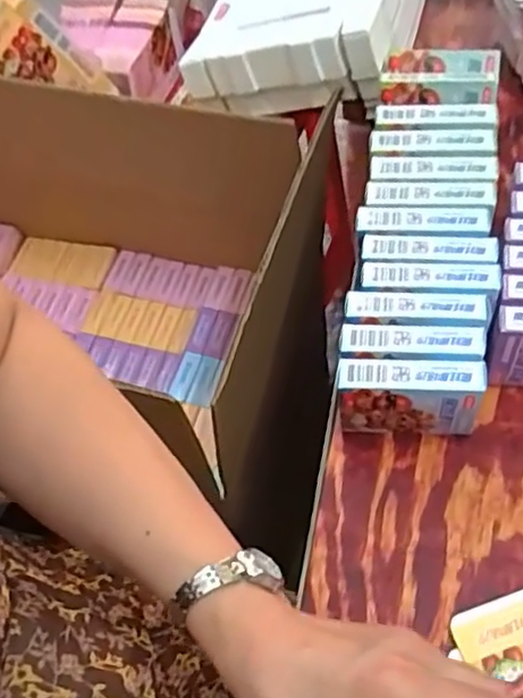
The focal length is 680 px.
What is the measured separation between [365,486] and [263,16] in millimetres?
465

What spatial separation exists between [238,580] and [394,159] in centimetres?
35.1

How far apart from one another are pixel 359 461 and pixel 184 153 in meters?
0.367

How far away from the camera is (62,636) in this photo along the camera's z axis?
1.118 ft

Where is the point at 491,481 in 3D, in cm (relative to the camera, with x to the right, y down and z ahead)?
(15.9, 9.2, 44.3)

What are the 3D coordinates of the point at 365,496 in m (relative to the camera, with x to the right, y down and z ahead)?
(0.073, 0.103, 0.450)

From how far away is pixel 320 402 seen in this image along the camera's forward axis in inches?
38.22

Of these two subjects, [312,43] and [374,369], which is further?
[312,43]

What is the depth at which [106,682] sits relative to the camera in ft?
1.111

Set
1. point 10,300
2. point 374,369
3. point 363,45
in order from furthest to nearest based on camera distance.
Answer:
1. point 363,45
2. point 374,369
3. point 10,300

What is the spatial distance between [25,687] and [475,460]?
1.018 feet

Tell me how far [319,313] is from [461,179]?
0.461 metres

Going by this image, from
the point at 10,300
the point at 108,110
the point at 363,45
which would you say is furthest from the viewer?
the point at 108,110

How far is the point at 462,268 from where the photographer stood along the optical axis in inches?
18.29

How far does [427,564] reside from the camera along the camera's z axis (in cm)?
41.6

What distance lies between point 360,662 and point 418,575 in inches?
6.75

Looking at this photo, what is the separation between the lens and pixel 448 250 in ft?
1.560

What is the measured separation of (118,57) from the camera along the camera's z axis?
853 millimetres

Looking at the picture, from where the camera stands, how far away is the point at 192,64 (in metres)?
0.683

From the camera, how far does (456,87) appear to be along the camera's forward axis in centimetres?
56.8

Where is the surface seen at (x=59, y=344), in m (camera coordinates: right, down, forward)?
(-0.094, 0.002, 0.345)

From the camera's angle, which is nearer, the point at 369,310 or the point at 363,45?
the point at 369,310
